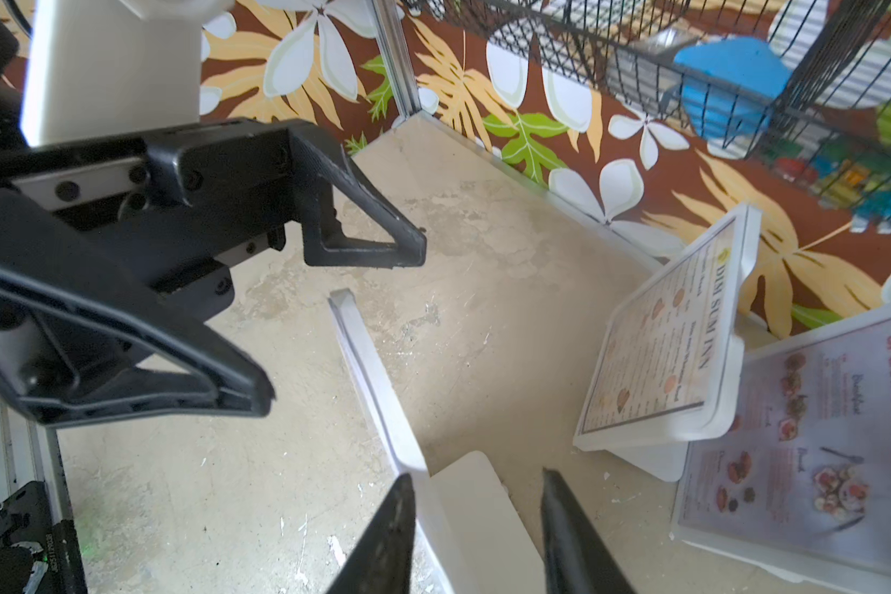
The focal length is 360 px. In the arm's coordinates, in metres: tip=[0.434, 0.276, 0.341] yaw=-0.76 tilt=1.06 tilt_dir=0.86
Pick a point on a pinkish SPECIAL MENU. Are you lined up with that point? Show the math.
Pinkish SPECIAL MENU: pixel (823, 476)
Spot straight below the gripper: (508, 533)
Offset right in the image ≈ 0.210 m
Offset up in the image ≈ 0.026 m
Image right, in the arm's axes = (cos(yaw), sin(yaw)) = (cos(-0.76), sin(-0.76)) = (0.725, -0.689)
Image up, in the arm's axes = (-sin(yaw), cos(yaw)) = (0.689, 0.725)
Move = offset right · image right + offset up · image up = 0.210 · (0.725, -0.689) + 0.026 · (0.689, 0.725) = (0.170, -0.126) m
Goal = tip + move = (0.434, 0.276) + (0.170, -0.126) = (0.604, 0.150) m
Distance to move = √(0.170² + (-0.126)²) = 0.212 m
Lined up (within 0.02 m)? 0.212 ≥ 0.02, so no
